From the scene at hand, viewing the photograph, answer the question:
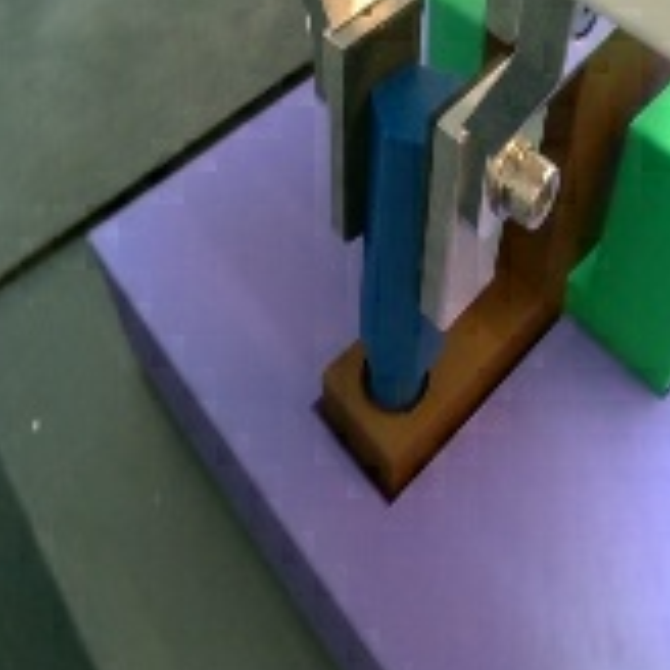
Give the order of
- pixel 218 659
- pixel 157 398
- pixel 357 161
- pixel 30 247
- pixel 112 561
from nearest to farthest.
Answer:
pixel 357 161 < pixel 218 659 < pixel 112 561 < pixel 157 398 < pixel 30 247

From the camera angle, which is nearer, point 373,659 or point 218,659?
point 373,659

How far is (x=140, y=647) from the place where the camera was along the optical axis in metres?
0.211

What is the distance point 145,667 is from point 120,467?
62mm

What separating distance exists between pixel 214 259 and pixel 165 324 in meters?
0.025

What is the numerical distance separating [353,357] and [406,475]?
2.9cm

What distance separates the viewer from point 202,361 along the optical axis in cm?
19.9

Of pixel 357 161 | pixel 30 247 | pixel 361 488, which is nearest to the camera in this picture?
pixel 357 161

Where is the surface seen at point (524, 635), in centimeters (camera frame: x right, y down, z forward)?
(4.6, 5.4, 14.9)

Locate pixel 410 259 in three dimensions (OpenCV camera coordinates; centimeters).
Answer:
(1.7, -1.2, 14.2)

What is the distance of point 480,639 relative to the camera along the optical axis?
5.87 inches

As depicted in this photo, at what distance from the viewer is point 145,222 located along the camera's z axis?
0.232 m

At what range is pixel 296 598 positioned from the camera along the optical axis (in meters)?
0.205

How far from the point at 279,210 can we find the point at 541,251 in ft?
0.312

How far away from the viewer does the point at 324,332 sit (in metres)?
0.200

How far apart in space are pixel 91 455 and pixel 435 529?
14.7cm

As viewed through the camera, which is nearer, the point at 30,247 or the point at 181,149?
the point at 30,247

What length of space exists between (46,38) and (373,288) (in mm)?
229

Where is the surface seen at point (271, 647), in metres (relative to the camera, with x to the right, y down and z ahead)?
(-0.020, 0.076, 0.206)

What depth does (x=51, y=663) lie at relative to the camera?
0.192 meters

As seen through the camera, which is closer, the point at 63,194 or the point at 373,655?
the point at 373,655

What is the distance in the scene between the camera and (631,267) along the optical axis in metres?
0.168

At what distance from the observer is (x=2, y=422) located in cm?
26.2
